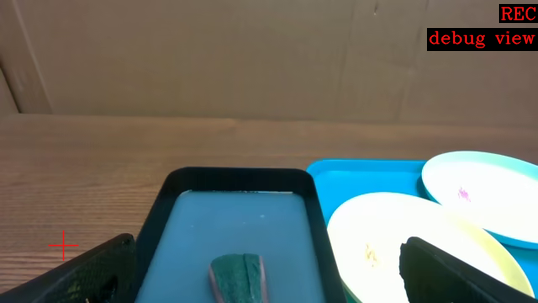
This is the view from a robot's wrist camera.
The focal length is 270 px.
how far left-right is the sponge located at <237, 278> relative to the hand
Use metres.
Approximately 0.028 meters left.

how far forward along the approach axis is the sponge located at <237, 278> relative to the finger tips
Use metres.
0.095 meters or so.

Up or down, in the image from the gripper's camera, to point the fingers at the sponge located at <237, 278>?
Down in the wrist-cam view.

